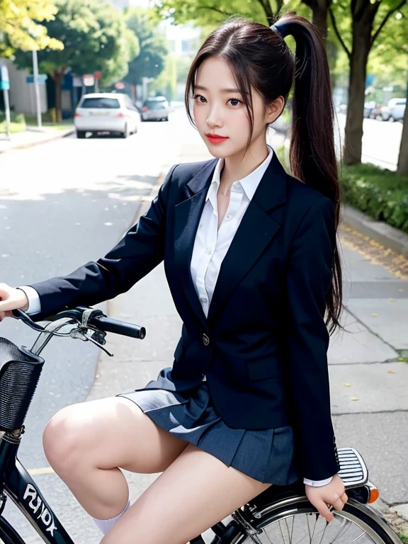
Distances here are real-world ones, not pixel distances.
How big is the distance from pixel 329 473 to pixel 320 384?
8.7 inches

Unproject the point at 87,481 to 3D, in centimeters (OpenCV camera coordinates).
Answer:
(-28, 51, 164)

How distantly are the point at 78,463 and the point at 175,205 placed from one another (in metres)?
0.73

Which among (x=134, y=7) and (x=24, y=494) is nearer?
(x=24, y=494)

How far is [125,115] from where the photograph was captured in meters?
24.0

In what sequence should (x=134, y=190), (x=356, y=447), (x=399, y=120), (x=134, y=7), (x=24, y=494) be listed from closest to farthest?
(x=24, y=494) → (x=356, y=447) → (x=134, y=190) → (x=399, y=120) → (x=134, y=7)

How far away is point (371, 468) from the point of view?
319 centimetres

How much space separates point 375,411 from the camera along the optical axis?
148 inches

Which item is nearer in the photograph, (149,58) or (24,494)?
(24,494)

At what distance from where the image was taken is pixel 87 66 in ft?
128

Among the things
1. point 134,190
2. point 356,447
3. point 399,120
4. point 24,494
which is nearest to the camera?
point 24,494

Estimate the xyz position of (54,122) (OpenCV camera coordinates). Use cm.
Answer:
(-820, -820, 3706)

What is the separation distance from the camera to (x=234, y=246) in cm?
170

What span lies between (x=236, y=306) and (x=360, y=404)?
238 cm

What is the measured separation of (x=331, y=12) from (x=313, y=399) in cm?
1293

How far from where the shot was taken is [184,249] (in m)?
1.78

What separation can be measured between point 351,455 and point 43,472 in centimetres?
177

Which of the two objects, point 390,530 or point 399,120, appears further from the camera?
point 399,120

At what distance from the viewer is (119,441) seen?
5.46 feet

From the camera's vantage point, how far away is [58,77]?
38906 mm

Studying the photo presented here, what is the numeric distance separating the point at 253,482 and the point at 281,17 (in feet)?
3.98

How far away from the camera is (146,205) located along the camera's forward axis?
1047 centimetres

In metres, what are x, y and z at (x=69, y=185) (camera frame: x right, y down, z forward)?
(-2.47, -1.60, 12.46)
